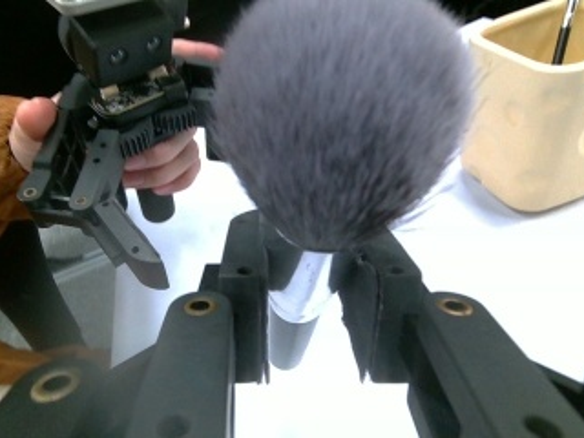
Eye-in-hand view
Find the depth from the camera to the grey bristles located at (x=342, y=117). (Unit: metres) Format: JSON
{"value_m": 0.053}
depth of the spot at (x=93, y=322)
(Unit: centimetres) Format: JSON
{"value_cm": 115.2}
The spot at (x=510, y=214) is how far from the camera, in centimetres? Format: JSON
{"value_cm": 28.7}
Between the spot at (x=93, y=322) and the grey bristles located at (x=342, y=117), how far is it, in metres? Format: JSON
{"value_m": 1.294}
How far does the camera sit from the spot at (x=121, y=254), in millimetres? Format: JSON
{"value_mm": 158}
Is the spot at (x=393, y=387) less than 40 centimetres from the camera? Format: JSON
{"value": true}
